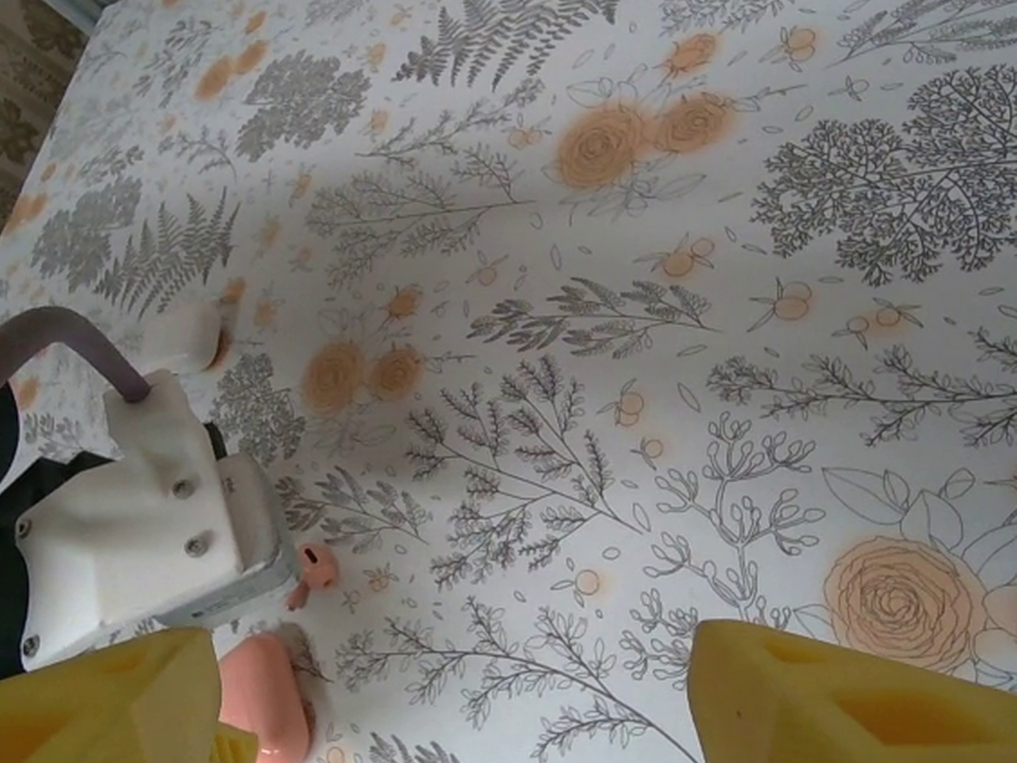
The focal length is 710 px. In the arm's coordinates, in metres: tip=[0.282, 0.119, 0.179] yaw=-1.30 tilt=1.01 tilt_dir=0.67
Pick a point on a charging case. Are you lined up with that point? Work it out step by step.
Charging case: pixel (264, 711)
Going straight down, the gripper lands at: (731, 693)
Offset right in the picture ≈ -0.182 m
Offset up in the picture ≈ 0.000 m
Picture right, in the arm's axes = (cos(yaw), sin(yaw)) = (cos(-1.30), sin(-1.30)) = (0.267, -0.964)
Picture up, in the arm's axes = (-sin(yaw), cos(yaw)) = (0.964, 0.267)
Move = offset right × picture right + offset up × picture up = -0.182 × (0.267, -0.964) + 0.000 × (0.964, 0.267) = (-0.049, 0.175) m
Target = tip + move = (0.282, 0.119) + (-0.049, 0.175) = (0.233, 0.294) m
Distance to move = √((-0.049)² + 0.175²) = 0.182 m
Lined up (within 0.02 m)? 0.182 ≥ 0.02, so no
